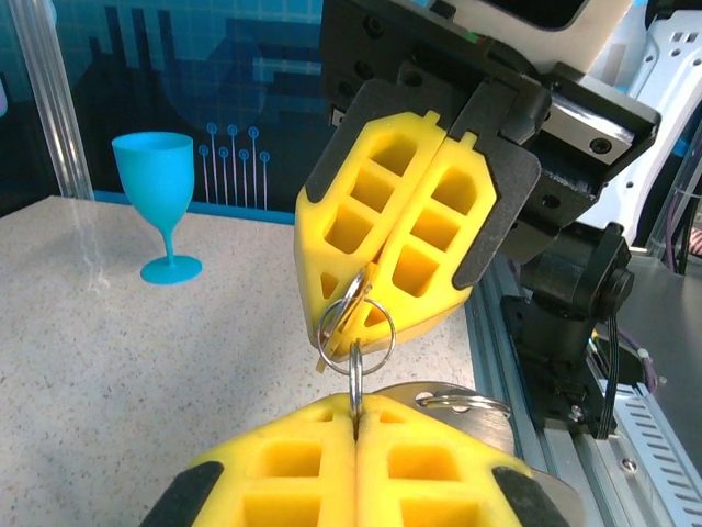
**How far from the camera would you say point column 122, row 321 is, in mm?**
454 mm

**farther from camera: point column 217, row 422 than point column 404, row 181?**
Yes

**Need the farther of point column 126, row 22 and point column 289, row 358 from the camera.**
Point column 126, row 22

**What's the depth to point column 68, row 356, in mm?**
403 mm

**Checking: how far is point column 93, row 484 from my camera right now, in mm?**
295 mm

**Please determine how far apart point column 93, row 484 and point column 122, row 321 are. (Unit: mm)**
195 mm

